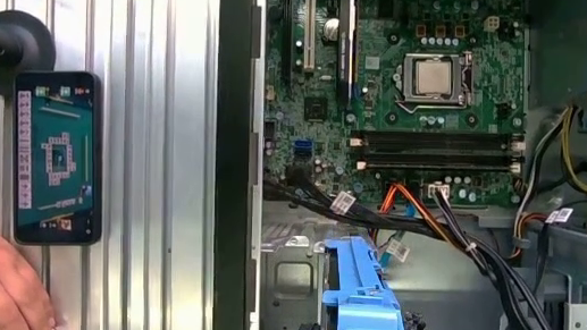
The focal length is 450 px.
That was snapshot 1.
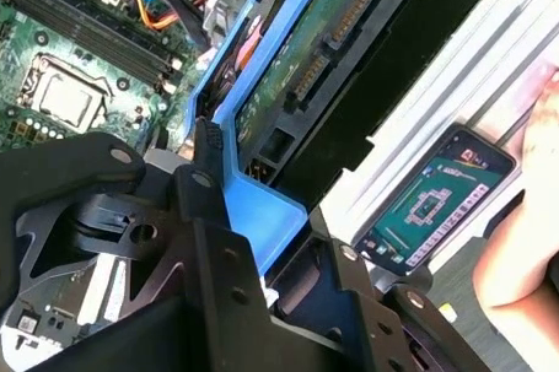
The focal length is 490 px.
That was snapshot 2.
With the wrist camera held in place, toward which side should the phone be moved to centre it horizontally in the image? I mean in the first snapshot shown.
Right.
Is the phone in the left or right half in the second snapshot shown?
Right.
